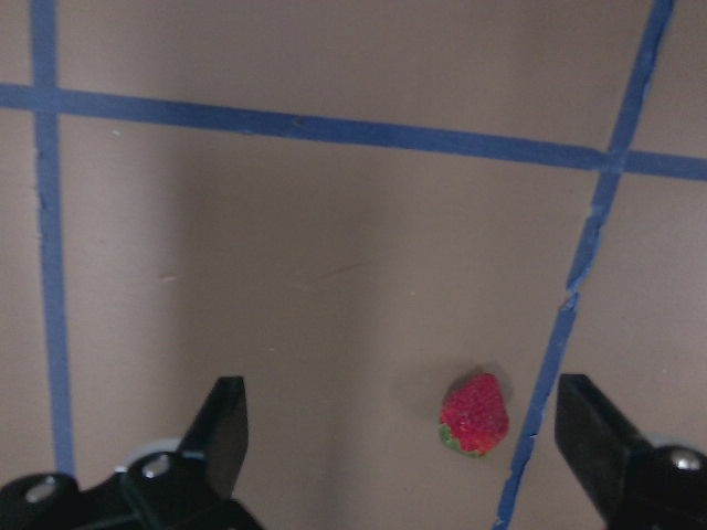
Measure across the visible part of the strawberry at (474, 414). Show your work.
True size ~ 3.1 cm
Edges: (440, 414), (507, 414)
Size in the image = 507 - 440 = 67 px
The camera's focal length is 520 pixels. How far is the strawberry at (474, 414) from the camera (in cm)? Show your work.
Distance from the camera = focal length * true size / size in the image = 520 * 3.1 / 67 = 24.1 cm
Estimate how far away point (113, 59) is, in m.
0.20
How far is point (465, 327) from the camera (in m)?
0.25
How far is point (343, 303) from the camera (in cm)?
23.9
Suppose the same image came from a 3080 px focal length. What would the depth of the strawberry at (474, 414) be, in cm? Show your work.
Distance from the camera = focal length * true size / size in the image = 3080 * 3.1 / 67 = 142.5 cm
